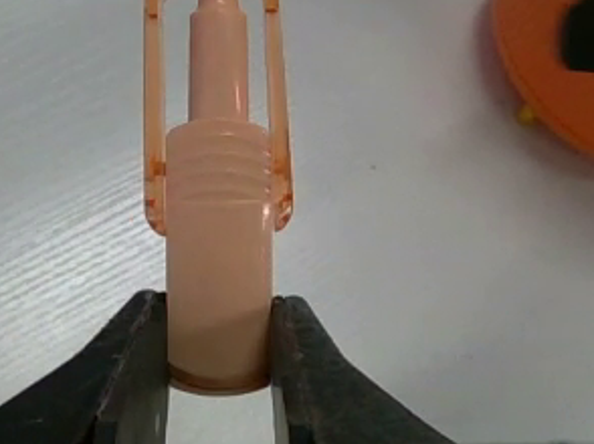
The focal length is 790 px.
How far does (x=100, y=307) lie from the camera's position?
288 mm

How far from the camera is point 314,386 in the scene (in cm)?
9.7

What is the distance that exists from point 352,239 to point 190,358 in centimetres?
20.3

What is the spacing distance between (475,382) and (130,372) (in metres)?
0.246

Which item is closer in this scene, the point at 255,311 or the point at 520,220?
the point at 255,311

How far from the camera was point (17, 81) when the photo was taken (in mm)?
311

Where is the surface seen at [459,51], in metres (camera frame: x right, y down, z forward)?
(0.079, -0.083, 0.390)

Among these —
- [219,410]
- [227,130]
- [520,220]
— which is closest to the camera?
[227,130]

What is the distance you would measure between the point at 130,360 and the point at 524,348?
26.4 cm

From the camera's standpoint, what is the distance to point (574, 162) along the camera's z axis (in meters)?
0.386

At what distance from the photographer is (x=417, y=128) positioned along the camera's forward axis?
0.365 metres

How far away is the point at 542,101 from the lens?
36.0cm

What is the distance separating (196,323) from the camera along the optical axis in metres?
0.134

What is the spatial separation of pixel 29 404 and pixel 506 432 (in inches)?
10.46

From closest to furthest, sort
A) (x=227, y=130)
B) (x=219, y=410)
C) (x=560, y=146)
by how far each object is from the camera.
(x=227, y=130) → (x=219, y=410) → (x=560, y=146)

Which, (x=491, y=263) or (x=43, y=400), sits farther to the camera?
(x=491, y=263)

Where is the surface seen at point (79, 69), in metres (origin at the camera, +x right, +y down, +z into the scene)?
(-0.090, -0.063, 0.322)

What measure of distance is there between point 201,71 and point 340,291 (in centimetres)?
19.7

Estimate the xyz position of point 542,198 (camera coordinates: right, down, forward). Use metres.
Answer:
(0.113, -0.011, 0.372)

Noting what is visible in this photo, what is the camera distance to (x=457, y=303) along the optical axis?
1.105 ft

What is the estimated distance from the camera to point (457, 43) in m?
0.392

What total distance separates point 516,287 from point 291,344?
253 mm

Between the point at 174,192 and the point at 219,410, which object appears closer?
the point at 174,192
